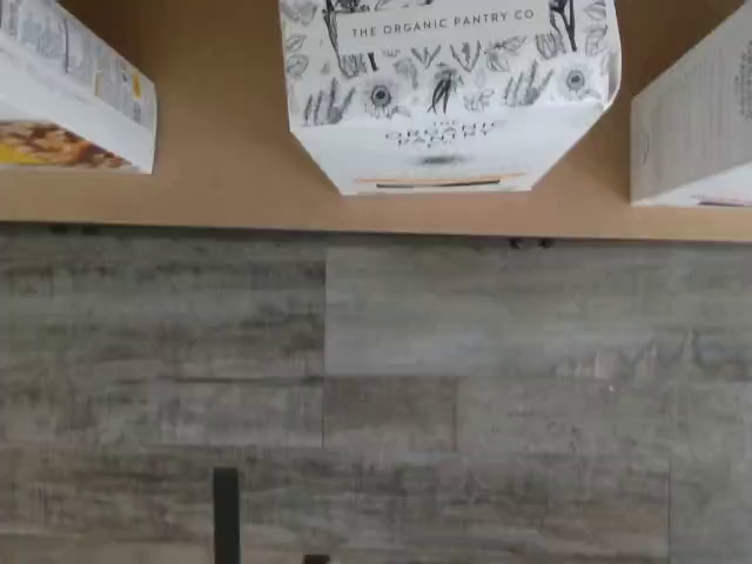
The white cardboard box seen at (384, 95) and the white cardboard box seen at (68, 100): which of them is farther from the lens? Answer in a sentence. The white cardboard box seen at (68, 100) is further.
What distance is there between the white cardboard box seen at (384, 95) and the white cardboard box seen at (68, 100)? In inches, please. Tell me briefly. Roughly 6.6 inches in a straight line.
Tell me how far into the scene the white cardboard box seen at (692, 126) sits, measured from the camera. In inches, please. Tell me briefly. 13.2 inches or so.
